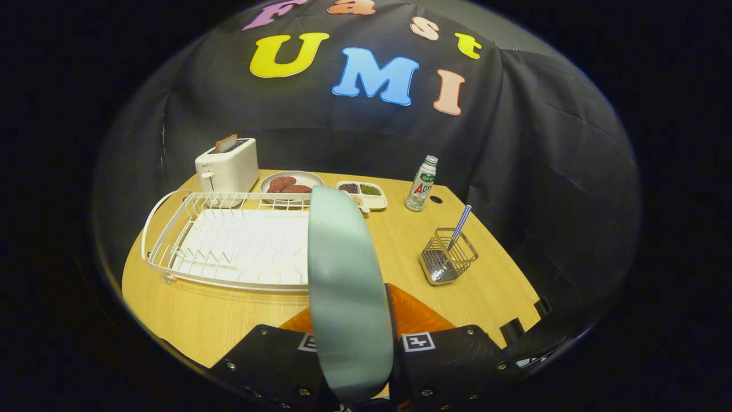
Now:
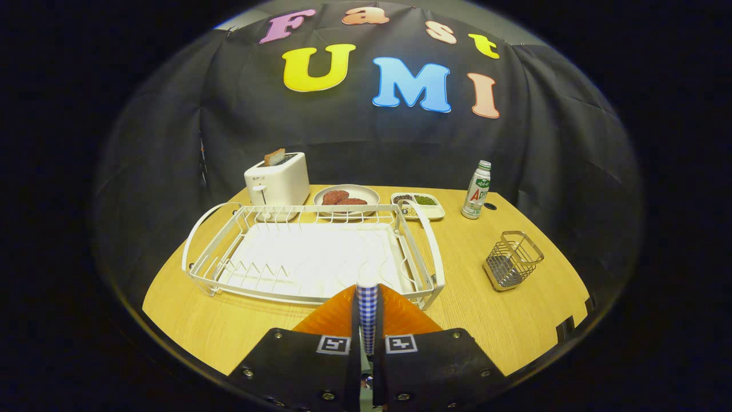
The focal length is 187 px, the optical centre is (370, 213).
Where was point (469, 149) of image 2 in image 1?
[423, 143]
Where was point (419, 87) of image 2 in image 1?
[383, 79]
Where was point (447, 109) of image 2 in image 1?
[407, 102]
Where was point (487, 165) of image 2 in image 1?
[434, 160]
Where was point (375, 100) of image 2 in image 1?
[335, 89]
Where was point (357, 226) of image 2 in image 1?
[296, 214]
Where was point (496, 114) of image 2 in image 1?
[458, 112]
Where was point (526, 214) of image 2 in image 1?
[473, 210]
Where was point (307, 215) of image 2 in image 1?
[251, 202]
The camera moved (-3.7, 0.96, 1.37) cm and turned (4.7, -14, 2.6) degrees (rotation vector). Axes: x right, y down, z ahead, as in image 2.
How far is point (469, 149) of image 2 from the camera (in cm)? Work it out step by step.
Same point in image 1: (423, 143)
Lens distortion: too large to triangulate
Estimated depth: about 76.7 cm
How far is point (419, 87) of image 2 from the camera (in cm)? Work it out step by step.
Same point in image 1: (383, 79)
Lens distortion: too large to triangulate
Estimated depth: about 61.3 cm
